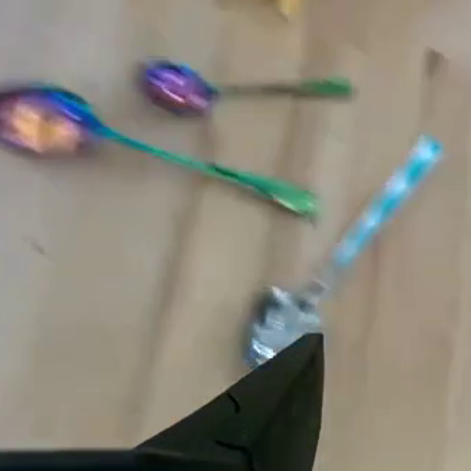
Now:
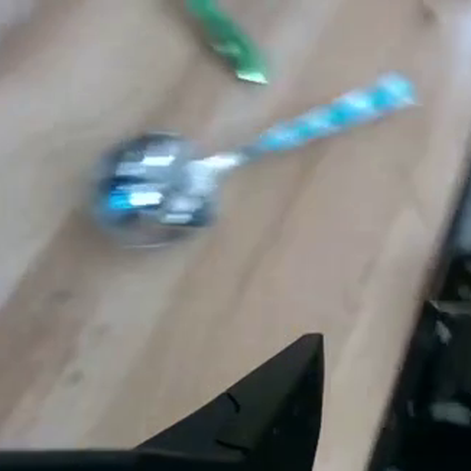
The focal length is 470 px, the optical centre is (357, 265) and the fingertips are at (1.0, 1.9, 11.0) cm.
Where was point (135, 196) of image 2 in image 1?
[267, 346]
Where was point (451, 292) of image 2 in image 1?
out of view
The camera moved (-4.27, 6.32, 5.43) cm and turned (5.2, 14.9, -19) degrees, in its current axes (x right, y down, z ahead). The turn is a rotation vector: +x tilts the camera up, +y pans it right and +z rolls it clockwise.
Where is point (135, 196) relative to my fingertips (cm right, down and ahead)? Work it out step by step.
Same point in image 1: (267, 346)
Lens distortion: small
Corrected for the turn = (267, 346) rotated by (-5.2, -14.9, 19) degrees = (97, 341)
Shift in y = 341 - 196 = 145 px
Pixels from centre = 341 - 265 = 76 px
Depth = (focal length × move down - pixels from centre × move ahead) / shift = (470 × 6.32 - 76 × 5.43) / 145 = (2970.4 - 412.68) / 145 = 2557.72 / 145 = 17.6 cm
Right of the camera = (x - centre x) × depth / focal length = (135 - 357) × 17.6 / 470 = -8.3 cm
Down from the camera = (y - centre y) × depth / focal length = (196 - 265) × 17.6 / 470 = -2.6 cm
From the fingertips = (right, down, depth) - fingertips = (-8.3, -2.6, 17.6) - (1.0, 1.9, 11.0) = (-9.3, -4.5, 6.6) cm
Between the fingers? no
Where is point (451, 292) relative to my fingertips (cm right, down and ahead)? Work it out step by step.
Same point in image 1: out of view, so can't triangulate
Depth by eye ≈ 27.5 cm
Right of the camera = (x - centre x) × depth / focal length = (451 - 357) × 27.5 / 470 = 5.5 cm
Down from the camera = (y - centre y) × depth / focal length = (292 - 265) × 27.5 / 470 = 1.6 cm
From the fingertips = (right, down, depth) - fingertips = (5.5, 1.6, 27.5) - (1.0, 1.9, 11.0) = (4.5, -0.3, 16.5) cm
Between the fingers? no
